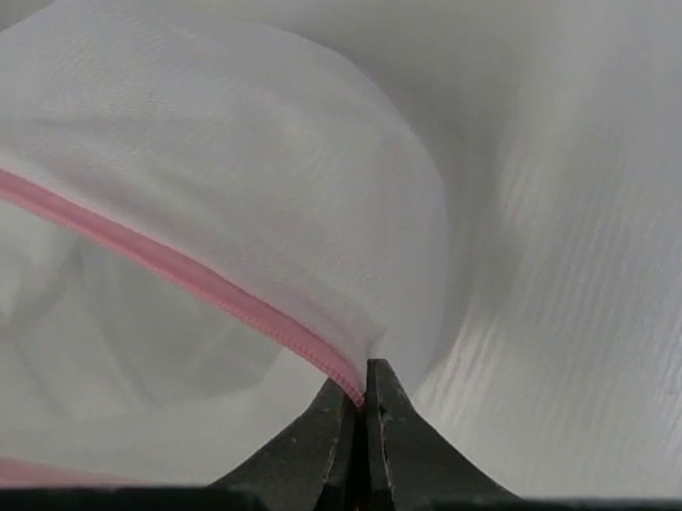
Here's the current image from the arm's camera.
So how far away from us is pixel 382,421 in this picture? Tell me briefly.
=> Pixel 382,421 is at a depth of 0.100 metres.
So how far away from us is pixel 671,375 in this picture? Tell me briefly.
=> Pixel 671,375 is at a depth of 0.194 metres.
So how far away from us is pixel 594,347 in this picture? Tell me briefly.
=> Pixel 594,347 is at a depth of 0.203 metres.
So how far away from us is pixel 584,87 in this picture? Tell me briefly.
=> Pixel 584,87 is at a depth of 0.196 metres.
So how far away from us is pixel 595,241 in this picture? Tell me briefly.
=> Pixel 595,241 is at a depth of 0.199 metres.
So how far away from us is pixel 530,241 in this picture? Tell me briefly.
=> Pixel 530,241 is at a depth of 0.208 metres.
